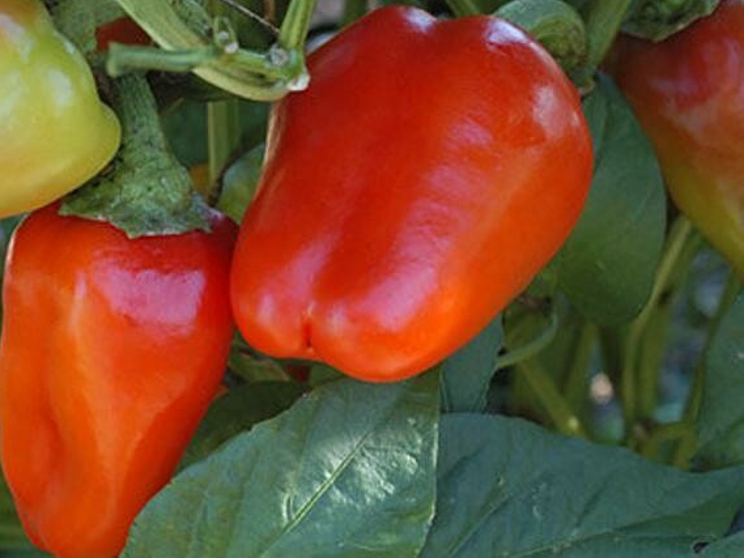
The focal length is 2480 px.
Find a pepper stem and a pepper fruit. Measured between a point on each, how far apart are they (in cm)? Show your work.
Pepper stem: at (140, 174), depth ≈ 57.3 cm
Pepper fruit: at (407, 192), depth ≈ 54.9 cm
Difference across the image ≈ 6.0 cm
Depth difference = 57.3 − 54.9 = 2.4 cm
Total distance = √(difference across the image² + depth difference²) = √(6.0² + 2.4²) = 6.5 cm
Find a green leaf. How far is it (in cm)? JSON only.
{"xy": [616, 217], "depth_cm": 61.8}
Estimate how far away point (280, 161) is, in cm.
57.1
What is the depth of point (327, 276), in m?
0.551
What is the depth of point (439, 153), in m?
0.550
